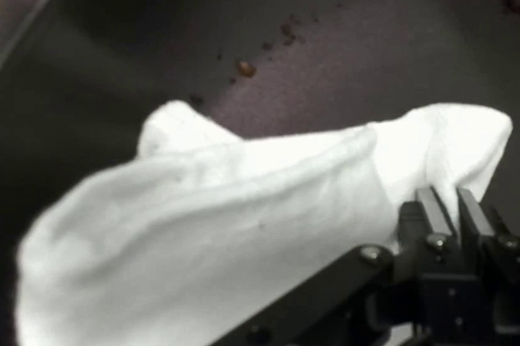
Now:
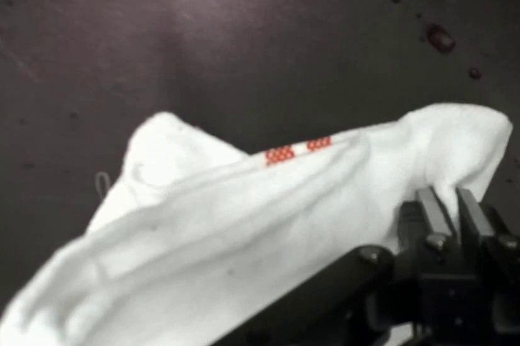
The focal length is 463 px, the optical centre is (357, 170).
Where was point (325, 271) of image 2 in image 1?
on the gripper
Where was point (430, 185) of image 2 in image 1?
moved
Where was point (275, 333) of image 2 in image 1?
on the gripper
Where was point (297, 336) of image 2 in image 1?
on the gripper
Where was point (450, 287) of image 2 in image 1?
on the gripper
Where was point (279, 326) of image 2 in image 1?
on the gripper
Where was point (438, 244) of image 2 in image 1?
on the gripper
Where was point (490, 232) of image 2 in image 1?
on the gripper
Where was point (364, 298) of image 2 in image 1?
on the gripper
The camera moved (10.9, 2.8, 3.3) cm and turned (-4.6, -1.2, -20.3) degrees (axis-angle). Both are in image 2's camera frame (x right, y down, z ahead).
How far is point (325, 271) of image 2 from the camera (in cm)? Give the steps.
Same point in image 1: it moves with the camera, so can't triangulate
Depth by eye ≈ 11.5 cm
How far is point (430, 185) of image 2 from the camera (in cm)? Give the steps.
Same point in image 1: it moved, so can't triangulate
Depth by eye ≈ 16.8 cm
